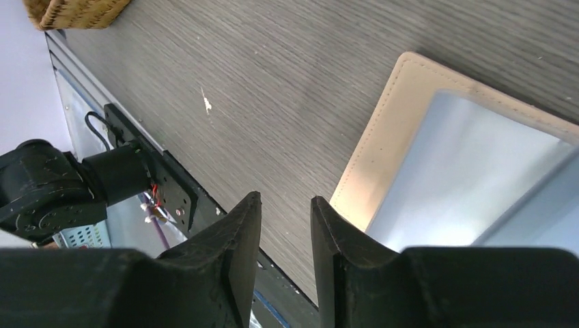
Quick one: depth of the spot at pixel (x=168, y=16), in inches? 9.7 in
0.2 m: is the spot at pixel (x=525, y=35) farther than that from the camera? no
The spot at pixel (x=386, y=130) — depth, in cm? 15.8 cm
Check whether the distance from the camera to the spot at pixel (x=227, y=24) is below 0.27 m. yes
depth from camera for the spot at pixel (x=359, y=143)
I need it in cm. 17.0 cm
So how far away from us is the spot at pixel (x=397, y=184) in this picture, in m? 0.165 m
